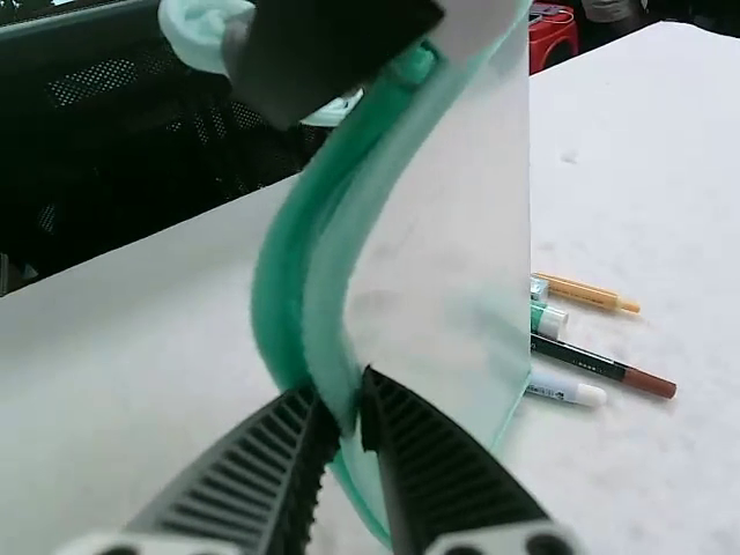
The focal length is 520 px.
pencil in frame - yes
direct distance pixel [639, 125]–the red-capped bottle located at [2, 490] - no red-capped bottle in this image
